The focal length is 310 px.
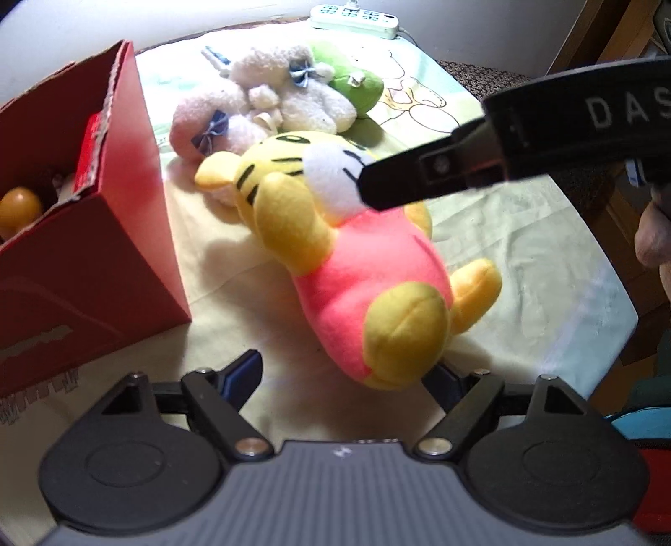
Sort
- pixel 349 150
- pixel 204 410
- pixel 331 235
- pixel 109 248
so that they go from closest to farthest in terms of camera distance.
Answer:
pixel 204 410
pixel 109 248
pixel 331 235
pixel 349 150

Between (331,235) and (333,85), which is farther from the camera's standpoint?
(333,85)

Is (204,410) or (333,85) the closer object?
(204,410)

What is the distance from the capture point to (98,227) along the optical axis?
91 millimetres

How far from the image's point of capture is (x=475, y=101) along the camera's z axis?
40.6 centimetres

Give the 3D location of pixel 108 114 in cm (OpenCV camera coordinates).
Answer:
(-11.1, -7.7, 9.8)

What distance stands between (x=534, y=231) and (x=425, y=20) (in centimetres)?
73.1

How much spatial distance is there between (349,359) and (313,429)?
0.249 ft

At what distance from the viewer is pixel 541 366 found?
221 millimetres

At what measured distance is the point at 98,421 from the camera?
2.13 inches

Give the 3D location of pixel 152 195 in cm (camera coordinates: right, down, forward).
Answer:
(-13.5, -5.8, 18.2)

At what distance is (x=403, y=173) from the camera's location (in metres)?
0.099

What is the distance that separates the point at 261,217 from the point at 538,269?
26.6cm

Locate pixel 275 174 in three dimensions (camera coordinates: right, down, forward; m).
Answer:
(-0.032, -0.047, 0.134)

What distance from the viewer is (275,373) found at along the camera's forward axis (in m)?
0.190

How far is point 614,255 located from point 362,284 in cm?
135.7

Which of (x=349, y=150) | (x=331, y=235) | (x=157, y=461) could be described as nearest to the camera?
(x=157, y=461)

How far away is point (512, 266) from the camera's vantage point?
0.860 ft

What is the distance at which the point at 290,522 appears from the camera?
0.128 feet

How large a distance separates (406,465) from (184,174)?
28.7cm

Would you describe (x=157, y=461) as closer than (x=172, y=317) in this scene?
Yes

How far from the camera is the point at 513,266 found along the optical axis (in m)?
0.263

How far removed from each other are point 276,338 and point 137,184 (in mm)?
131
